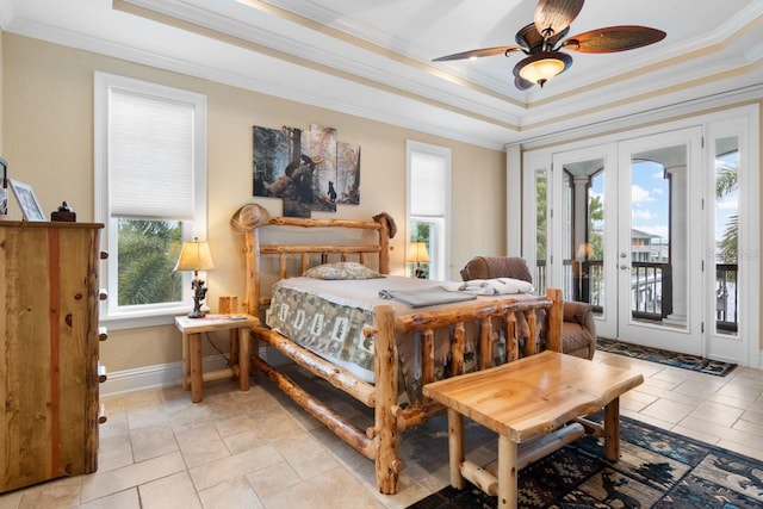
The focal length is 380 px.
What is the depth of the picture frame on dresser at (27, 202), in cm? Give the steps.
Opposite edges: (9, 178), (45, 220)
Actual span ≈ 29.9 cm
Span in pixels = √((45 - 9)² + (220 - 178)²) = 55 px
Distance from the camera = focal length · actual span / span in pixels = 380 · 29.9 / 55 = 206.6 cm
